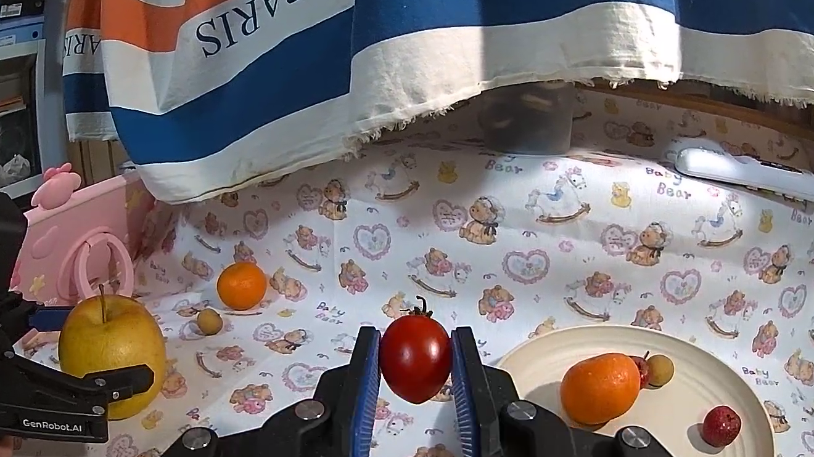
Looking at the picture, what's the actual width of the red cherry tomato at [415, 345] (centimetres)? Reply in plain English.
The physical width of the red cherry tomato at [415, 345] comes out to 2.6 centimetres.
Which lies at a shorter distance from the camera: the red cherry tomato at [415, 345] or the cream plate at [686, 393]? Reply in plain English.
The red cherry tomato at [415, 345] and the cream plate at [686, 393] differ in depth, and the closer of them is the red cherry tomato.
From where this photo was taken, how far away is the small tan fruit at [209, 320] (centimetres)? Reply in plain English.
From where the picture was taken, the small tan fruit at [209, 320] is about 29.1 centimetres away.
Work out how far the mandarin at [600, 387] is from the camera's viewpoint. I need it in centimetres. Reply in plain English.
The distance from the camera to the mandarin at [600, 387] is 18.0 centimetres.
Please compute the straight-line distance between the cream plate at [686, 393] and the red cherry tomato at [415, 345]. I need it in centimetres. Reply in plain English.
The straight-line distance between the cream plate at [686, 393] and the red cherry tomato at [415, 345] is 22.1 centimetres.
